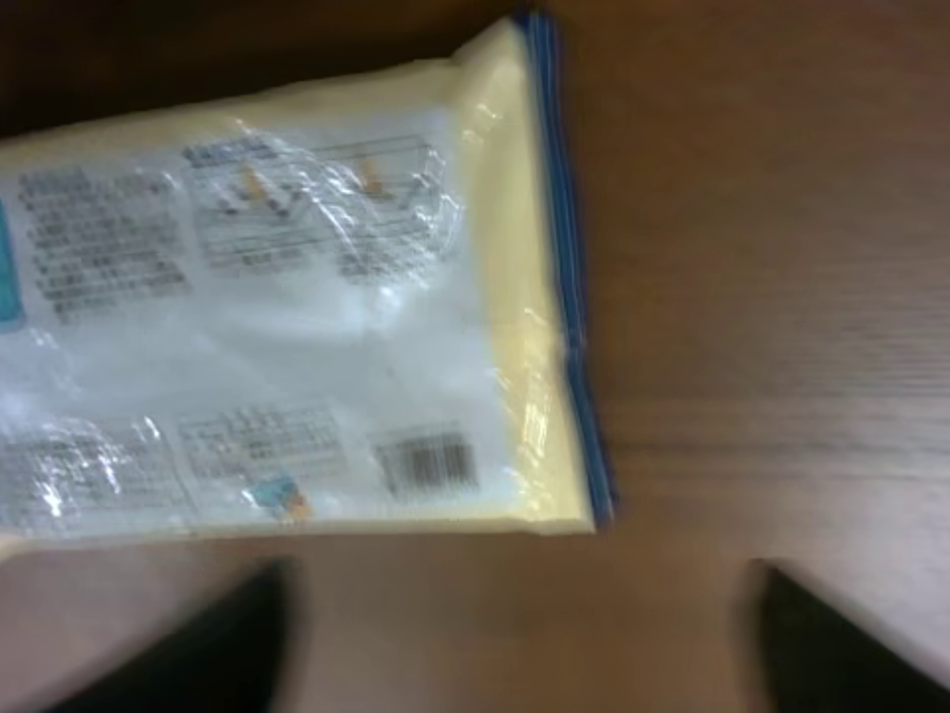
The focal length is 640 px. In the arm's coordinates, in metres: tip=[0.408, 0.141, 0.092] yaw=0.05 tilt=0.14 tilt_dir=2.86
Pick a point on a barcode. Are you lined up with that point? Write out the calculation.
Barcode: at (426, 462)
Going straight down, the gripper lands at: (560, 378)
Offset right in the picture ~ -0.034 m
Offset up in the picture ~ -0.023 m
Picture right, in the arm's axes = (cos(yaw), sin(yaw)) = (cos(0.05), sin(0.05)) = (0.999, 0.050)
Picture up, in the arm's axes = (-sin(yaw), cos(yaw)) = (-0.050, 0.999)
Move = offset right * picture right + offset up * picture up = -0.034 * (0.999, 0.050) + (-0.023) * (-0.050, 0.999) = (-0.033, -0.025) m
Target = tip + move = (0.408, 0.141) + (-0.033, -0.025) = (0.375, 0.116) m
Distance to move = sqrt((-0.033)**2 + (-0.025)**2) = 0.041 m
Lined up (within 0.02 m)? 0.041 >= 0.02, so no
